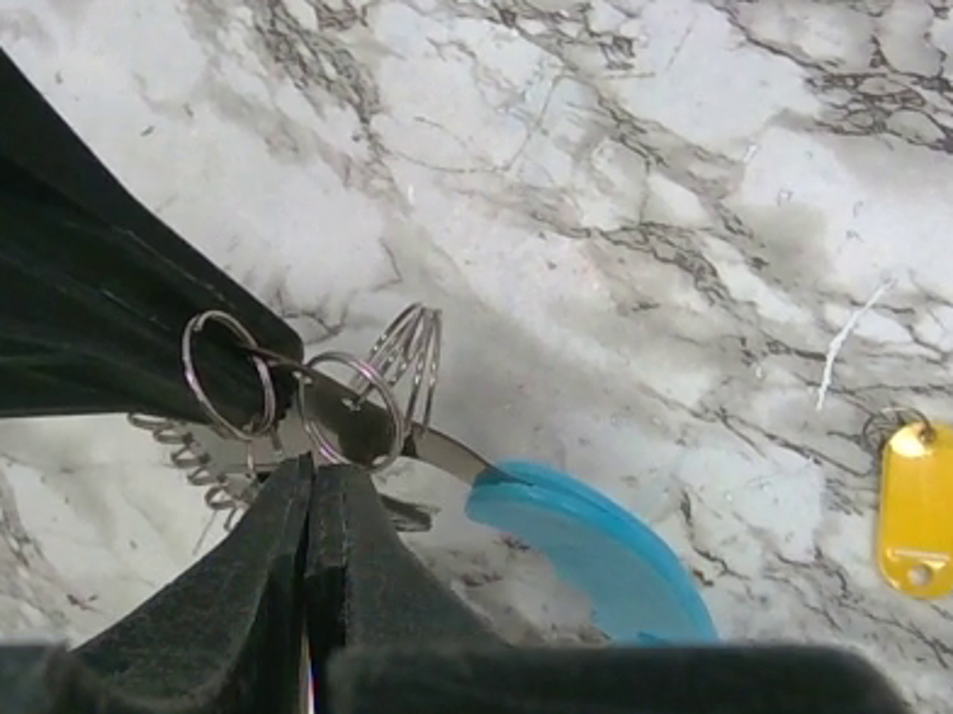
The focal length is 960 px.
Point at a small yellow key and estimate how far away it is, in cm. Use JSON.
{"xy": [927, 460], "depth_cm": 26.2}
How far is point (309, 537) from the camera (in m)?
0.109
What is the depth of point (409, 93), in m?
0.342
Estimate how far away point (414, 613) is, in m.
0.085
